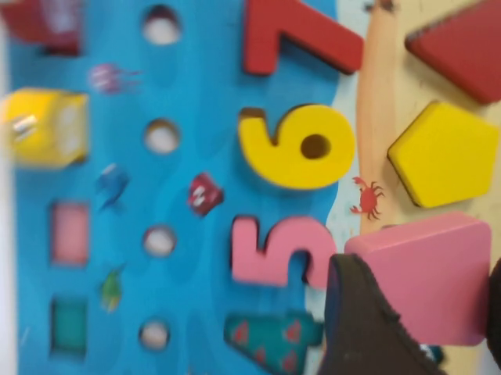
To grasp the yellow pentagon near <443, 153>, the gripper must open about 3.5 centimeters.
